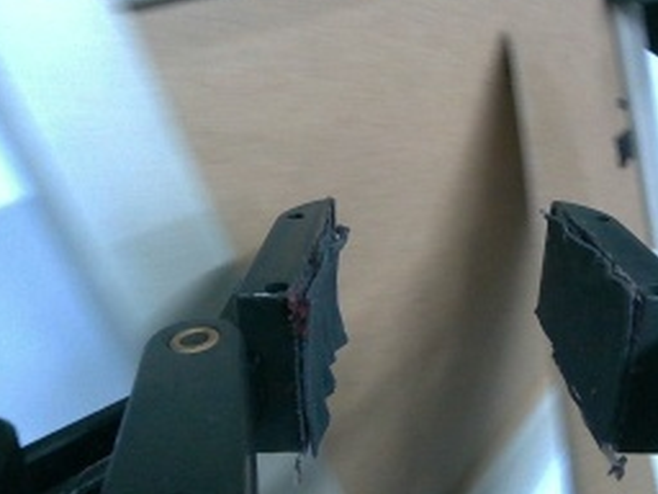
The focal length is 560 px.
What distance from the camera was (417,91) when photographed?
0.511 ft

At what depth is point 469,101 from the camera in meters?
0.170

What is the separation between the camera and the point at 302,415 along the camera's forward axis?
0.077 m

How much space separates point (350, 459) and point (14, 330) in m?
0.131

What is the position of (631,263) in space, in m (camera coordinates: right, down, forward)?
(0.041, 0.002, 0.072)

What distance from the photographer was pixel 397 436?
166mm

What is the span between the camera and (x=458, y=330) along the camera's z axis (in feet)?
0.583

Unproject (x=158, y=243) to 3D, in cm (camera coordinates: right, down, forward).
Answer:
(-2.7, -0.1, 9.3)

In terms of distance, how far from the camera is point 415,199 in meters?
0.160

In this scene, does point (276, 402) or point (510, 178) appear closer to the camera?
point (276, 402)

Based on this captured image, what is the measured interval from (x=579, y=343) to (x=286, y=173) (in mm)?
64

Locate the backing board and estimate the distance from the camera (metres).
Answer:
(386, 88), 0.145 metres

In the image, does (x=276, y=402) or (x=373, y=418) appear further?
(x=373, y=418)

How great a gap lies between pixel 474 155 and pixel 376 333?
65mm

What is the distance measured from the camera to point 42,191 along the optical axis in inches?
3.56

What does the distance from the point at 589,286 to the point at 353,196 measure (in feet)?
0.252

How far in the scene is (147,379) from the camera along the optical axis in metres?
0.063

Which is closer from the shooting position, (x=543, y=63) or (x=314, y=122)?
(x=314, y=122)
